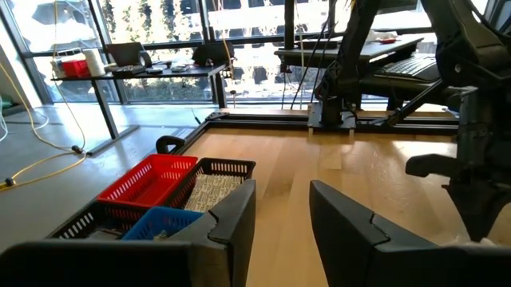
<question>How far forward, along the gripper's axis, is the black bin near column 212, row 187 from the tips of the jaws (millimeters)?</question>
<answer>311 mm</answer>
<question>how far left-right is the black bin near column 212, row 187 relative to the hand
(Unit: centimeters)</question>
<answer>9.1 cm to the left</answer>
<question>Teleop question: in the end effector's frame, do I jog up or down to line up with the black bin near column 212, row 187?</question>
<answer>down</answer>
